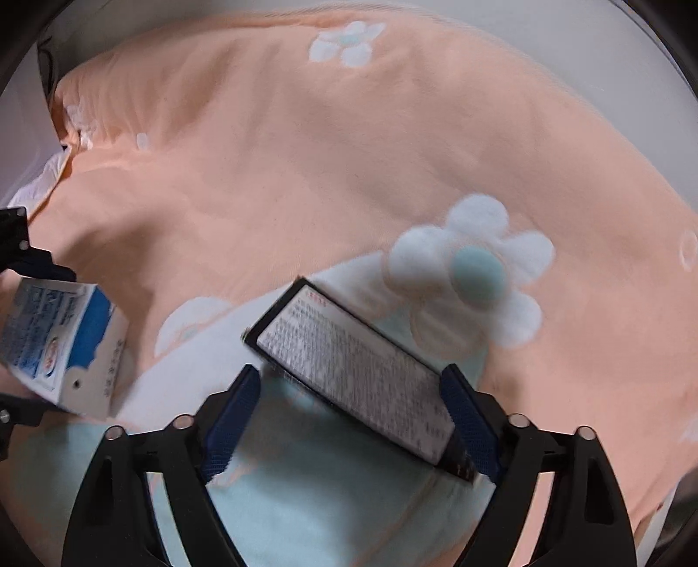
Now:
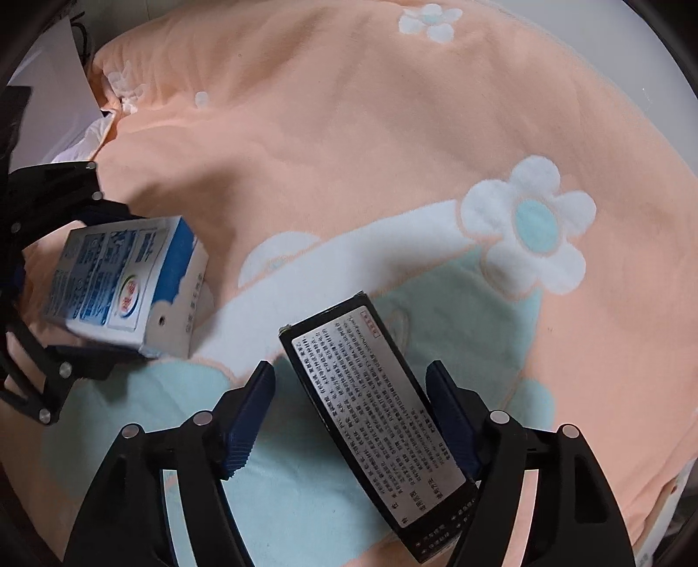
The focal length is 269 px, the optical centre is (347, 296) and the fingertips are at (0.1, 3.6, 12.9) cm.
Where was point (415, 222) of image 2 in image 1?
[337, 278]
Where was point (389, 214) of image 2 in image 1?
[306, 273]
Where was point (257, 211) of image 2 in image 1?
[175, 272]
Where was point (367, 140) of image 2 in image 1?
[281, 189]
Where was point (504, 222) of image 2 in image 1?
[440, 273]
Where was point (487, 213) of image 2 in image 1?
[419, 265]
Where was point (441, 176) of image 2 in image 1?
[363, 225]
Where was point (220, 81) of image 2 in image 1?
[154, 123]
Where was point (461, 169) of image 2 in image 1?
[386, 215]
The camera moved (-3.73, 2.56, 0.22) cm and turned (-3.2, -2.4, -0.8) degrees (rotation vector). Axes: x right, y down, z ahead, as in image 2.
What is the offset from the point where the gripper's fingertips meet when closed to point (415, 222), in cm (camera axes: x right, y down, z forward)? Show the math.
Match in image 1: (337, 278)
Lens distortion: small
Without the rotation = (337, 278) rotated by (3.2, 2.4, 0.8) degrees = (349, 263)
Parallax in x = 349 − 415 = -66 px
Pixels from centre = 349 − 347 = 2 px
Depth = (focal length × move right − pixels from centre × move ahead) / parallax = (269 × (-3.73) − 2 × 0.22) / (-66) = (-1003.37 − 0.44) / (-66) = -1003.81 / (-66) = 15.2 cm
Right of the camera ≈ 4.0 cm
Down from the camera ≈ -4.4 cm
Offset = (right, down, depth) − fingertips = (4.0, -4.4, 15.2) − (0.1, 3.6, 12.9) = (3.9, -8.0, 2.3) cm
Would the fingertips close on that exact spot? no
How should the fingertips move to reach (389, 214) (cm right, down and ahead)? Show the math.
Match in image 1: (306, 273)
Lens distortion: small
Without the rotation = (306, 273) rotated by (3.2, 2.4, 0.8) degrees = (318, 257)
Parallax in x = 318 − 389 = -71 px
Pixels from centre = 318 − 347 = -29 px
Depth = (focal length × move right − pixels from centre × move ahead) / parallax = (269 × (-3.73) − (-29) × 0.22) / (-71) = (-1003.37 − (-6.38)) / (-71) = -996.99 / (-71) = 14.0 cm
Right of the camera ≈ 2.3 cm
Down from the camera ≈ -4.4 cm
Offset = (right, down, depth) − fingertips = (2.3, -4.4, 14.0) − (0.1, 3.6, 12.9) = (2.2, -8.0, 1.1) cm
Would the fingertips close on that exact spot? no
